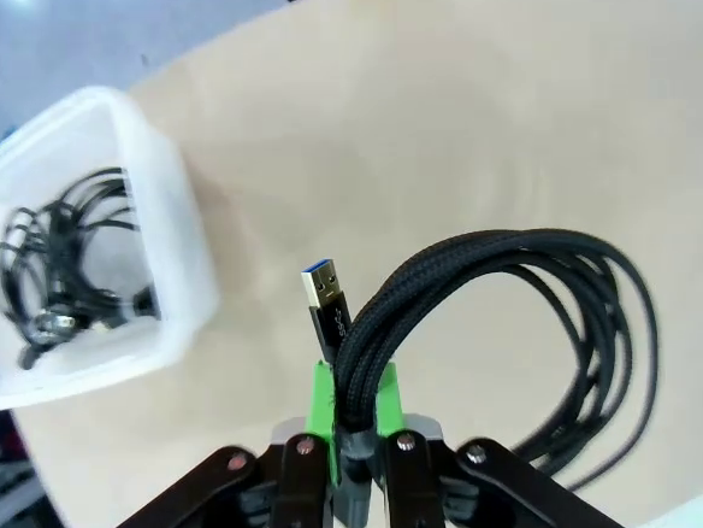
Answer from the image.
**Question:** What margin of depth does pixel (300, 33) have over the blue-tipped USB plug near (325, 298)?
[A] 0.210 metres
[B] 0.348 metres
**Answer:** A

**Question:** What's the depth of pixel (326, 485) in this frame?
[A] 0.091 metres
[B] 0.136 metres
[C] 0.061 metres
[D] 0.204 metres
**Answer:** A

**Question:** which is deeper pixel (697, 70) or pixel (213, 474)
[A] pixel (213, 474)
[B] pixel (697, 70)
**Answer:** B

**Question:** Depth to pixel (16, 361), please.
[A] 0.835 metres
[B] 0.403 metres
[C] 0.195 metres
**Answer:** B

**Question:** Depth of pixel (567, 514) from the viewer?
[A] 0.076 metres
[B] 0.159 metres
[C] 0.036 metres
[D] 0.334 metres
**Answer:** A

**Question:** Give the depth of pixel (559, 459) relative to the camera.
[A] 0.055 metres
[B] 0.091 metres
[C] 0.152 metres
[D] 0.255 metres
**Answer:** C

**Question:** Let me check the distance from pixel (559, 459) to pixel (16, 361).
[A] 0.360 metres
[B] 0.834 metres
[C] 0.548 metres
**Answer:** C

